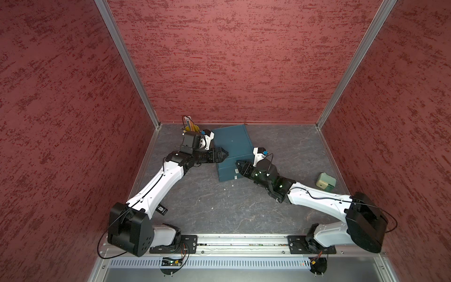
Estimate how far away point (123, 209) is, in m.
0.415
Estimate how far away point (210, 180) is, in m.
0.955
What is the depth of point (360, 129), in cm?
88.9
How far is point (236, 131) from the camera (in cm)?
89.8
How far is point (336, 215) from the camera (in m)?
0.475
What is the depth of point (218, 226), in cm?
81.0
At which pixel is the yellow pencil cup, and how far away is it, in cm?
(194, 128), 106.7 cm
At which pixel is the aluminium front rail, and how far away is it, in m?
(218, 258), 0.724 m
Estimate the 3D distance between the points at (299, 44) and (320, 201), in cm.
74.5
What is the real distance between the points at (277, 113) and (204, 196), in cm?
73.9
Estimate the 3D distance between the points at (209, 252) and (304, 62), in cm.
104.5
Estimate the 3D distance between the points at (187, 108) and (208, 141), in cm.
52.6
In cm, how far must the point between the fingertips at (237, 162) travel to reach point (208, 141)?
17.4
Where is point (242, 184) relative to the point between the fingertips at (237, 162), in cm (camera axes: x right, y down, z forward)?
3.6, 13.8, 13.1
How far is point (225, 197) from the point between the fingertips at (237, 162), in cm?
22.2
